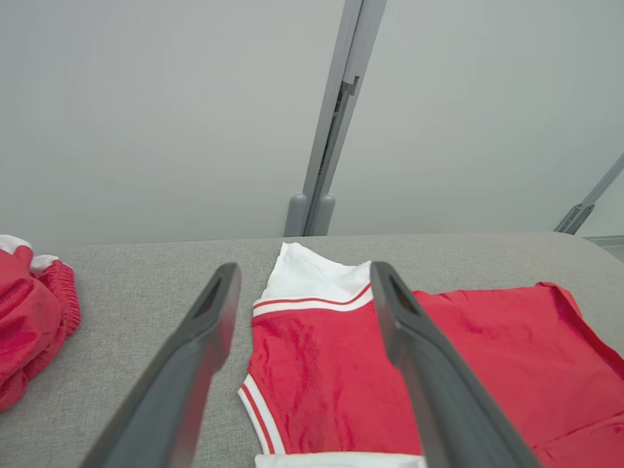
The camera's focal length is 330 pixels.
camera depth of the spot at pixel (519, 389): 28.5 centimeters
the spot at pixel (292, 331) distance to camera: 28.8 centimeters
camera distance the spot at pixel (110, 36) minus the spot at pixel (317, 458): 26.4 centimeters
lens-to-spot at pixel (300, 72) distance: 58.2 centimeters
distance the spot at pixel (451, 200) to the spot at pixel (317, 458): 82.2 centimeters
